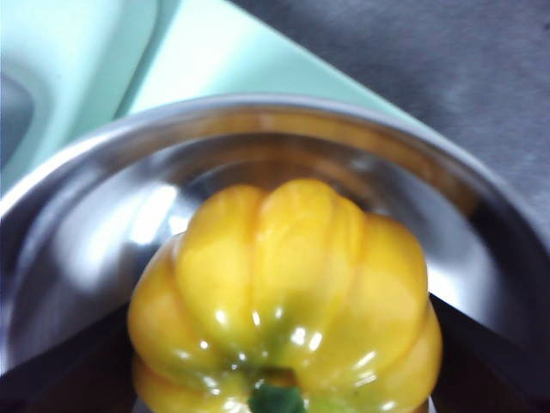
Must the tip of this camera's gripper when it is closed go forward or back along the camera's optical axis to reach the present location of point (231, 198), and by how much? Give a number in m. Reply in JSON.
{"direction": "back", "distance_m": 0.031}

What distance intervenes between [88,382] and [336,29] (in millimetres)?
187

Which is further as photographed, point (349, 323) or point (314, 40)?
point (314, 40)

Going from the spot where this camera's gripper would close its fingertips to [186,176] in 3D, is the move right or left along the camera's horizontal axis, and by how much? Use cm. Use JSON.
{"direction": "left", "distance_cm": 3.4}

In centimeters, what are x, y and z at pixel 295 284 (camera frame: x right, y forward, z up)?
(0.3, 7.7, -1.6)

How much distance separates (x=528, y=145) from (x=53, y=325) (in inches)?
9.52

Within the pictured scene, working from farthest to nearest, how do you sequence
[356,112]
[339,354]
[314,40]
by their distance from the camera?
[314,40], [356,112], [339,354]

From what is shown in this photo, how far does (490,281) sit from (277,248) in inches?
3.81

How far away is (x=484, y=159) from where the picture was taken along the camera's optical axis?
217 millimetres

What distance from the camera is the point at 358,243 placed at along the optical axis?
0.085 metres

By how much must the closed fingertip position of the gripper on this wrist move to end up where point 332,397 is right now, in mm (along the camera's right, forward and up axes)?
(9, -45, -9)

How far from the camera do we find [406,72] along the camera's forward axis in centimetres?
20.6

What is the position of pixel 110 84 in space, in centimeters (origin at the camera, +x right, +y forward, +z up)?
(-5.7, 12.9, 4.0)

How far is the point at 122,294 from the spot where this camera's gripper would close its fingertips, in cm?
6.0

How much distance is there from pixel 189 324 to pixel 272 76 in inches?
3.65

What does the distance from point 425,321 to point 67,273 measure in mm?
155

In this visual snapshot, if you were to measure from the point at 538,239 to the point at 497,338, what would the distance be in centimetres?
4.7

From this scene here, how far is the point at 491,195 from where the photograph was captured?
120 millimetres

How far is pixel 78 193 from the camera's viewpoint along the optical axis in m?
0.115

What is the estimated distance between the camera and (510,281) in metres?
0.131

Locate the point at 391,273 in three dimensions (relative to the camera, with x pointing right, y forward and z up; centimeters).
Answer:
(2.3, 8.2, -1.4)

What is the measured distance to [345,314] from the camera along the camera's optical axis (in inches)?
3.04

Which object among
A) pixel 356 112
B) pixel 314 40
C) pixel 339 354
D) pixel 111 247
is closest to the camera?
pixel 339 354

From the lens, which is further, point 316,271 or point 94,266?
point 94,266

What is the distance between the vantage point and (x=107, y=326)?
9.5cm

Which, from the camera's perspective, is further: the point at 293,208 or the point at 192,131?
the point at 192,131

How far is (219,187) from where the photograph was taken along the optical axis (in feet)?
0.464
